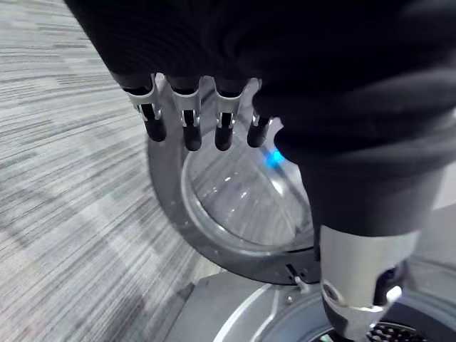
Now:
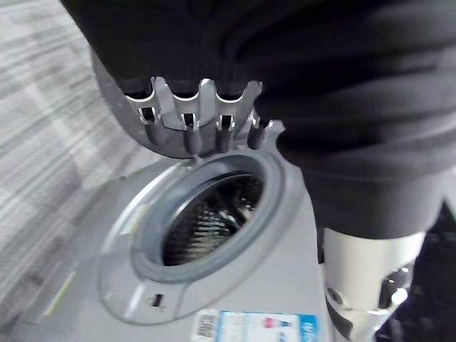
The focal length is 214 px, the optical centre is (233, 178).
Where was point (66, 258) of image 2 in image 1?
out of view
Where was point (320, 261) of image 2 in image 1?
on the gripper
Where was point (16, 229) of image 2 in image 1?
out of view
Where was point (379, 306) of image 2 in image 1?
on the gripper
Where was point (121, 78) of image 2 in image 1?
on the gripper
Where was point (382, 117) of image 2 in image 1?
on the gripper
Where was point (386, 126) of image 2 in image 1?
on the gripper
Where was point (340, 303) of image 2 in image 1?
on the gripper
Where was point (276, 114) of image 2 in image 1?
on the gripper
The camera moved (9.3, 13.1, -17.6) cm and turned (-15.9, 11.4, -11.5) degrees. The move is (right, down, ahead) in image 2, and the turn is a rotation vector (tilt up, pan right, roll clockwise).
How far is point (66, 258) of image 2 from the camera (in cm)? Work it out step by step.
Same point in image 1: out of view, so can't triangulate
Estimated depth ~ 57.1 cm
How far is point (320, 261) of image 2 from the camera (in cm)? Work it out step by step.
Same point in image 1: it moves with the camera, so can't triangulate
Estimated depth ~ 10.6 cm
